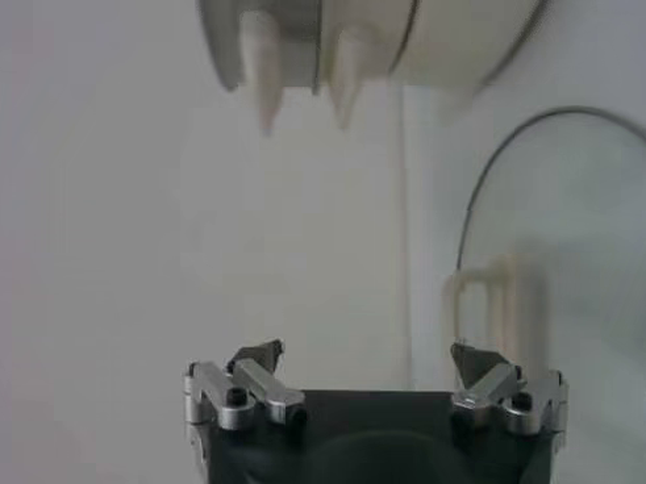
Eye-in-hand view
<question>does the surface at (x=590, y=82) exceed 440 mm in distance from the camera</question>
<answer>No.</answer>
<question>does the cover near (x=613, y=303) exceed 100 mm in distance from the camera</question>
<answer>Yes.</answer>
<question>does the surface at (x=215, y=312) exceed 790 mm in distance from the camera</question>
<answer>No.</answer>
<question>does the surface at (x=375, y=229) exceed 1000 mm in distance from the camera</question>
<answer>No.</answer>
<question>does the surface at (x=28, y=48) exceed 800 mm in distance from the camera</question>
<answer>No.</answer>
<question>does the surface at (x=58, y=374) exceed 1000 mm in distance from the camera</question>
<answer>No.</answer>
<question>How far into the scene is the surface at (x=417, y=128), counting from the camera? Reply in plain English.</question>
<answer>Approximately 538 mm.</answer>
